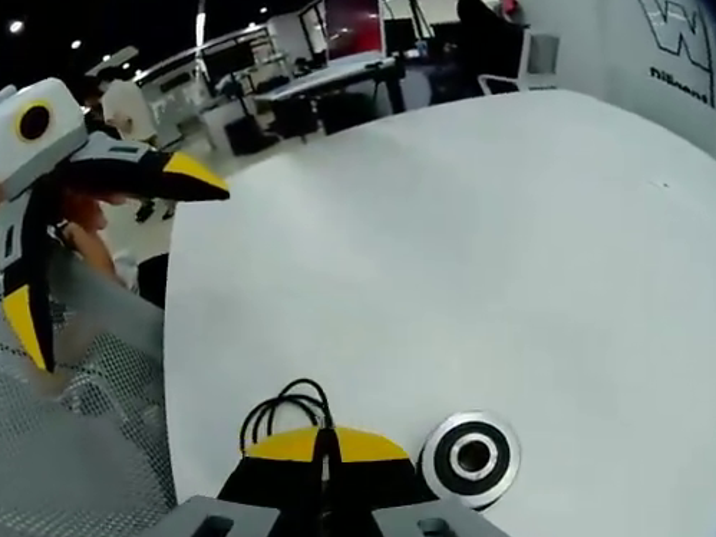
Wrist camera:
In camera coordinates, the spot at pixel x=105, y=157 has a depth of 5.5 inches.
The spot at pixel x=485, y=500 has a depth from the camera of 3.2 inches.
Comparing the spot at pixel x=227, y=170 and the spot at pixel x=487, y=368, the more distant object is the spot at pixel x=227, y=170.
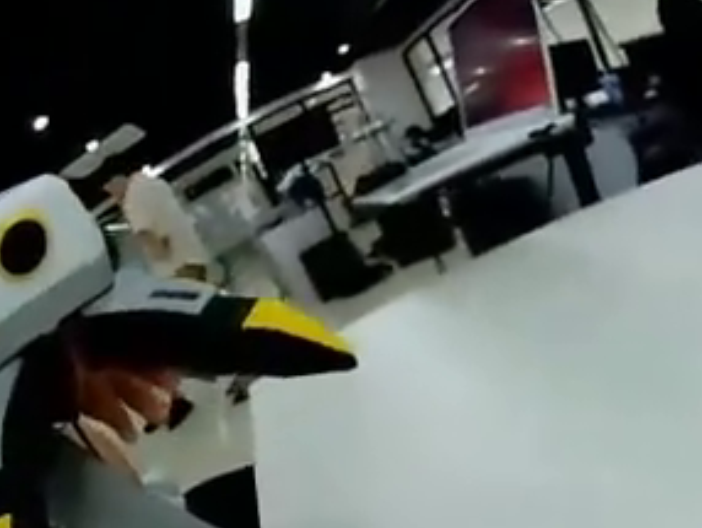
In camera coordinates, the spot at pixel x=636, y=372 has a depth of 9.5 inches.
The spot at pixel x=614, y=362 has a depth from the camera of 10.2 inches.
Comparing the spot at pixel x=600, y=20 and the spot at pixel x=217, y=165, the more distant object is the spot at pixel x=217, y=165.
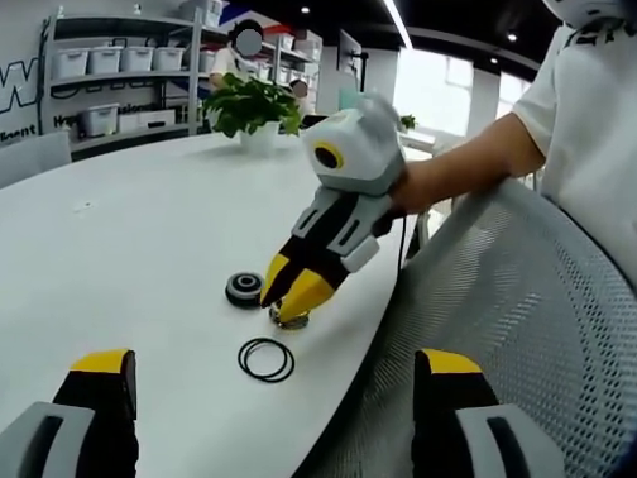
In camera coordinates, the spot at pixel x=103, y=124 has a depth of 62.3 inches.
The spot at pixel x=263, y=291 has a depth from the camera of 9.3 inches.
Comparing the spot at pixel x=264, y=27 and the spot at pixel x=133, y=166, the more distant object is the spot at pixel x=264, y=27.
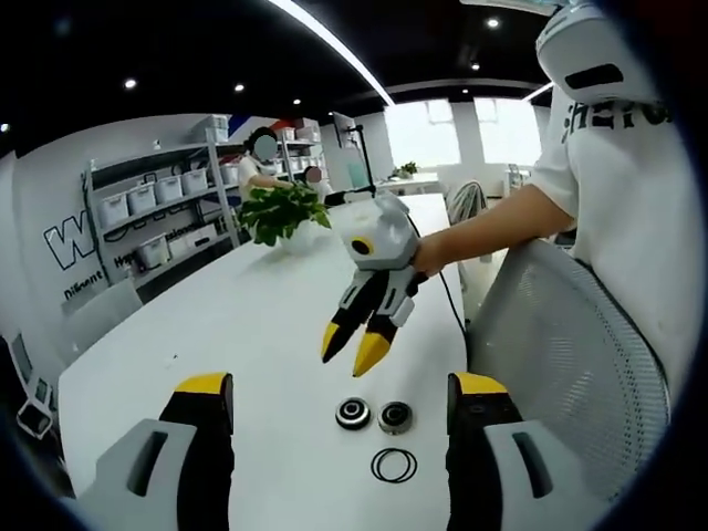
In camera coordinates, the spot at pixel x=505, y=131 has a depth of 158.2 inches.
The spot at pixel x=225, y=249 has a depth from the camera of 108.9 inches.
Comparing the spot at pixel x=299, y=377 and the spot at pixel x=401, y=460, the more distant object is the spot at pixel x=299, y=377.
